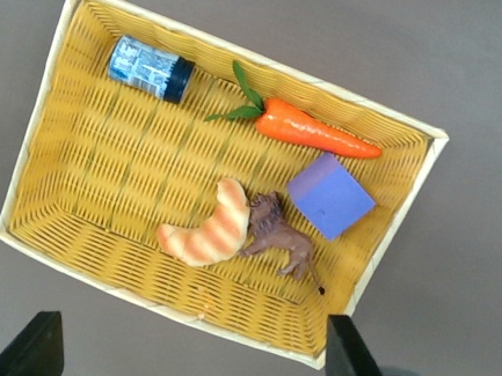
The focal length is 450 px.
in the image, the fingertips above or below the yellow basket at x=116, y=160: below
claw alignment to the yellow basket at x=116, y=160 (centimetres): left: 11.6, up: 2.0
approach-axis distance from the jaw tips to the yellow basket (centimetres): 36.0
